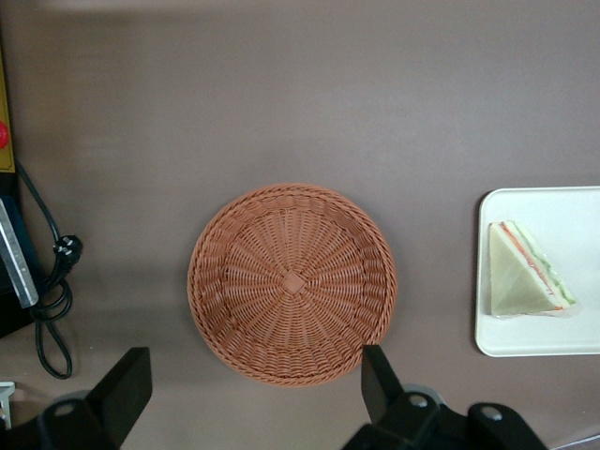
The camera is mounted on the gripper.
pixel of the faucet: No faucet in this image.
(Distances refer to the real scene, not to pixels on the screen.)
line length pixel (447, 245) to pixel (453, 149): 14.5 cm.
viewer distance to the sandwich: 49.3 cm.
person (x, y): Not found.
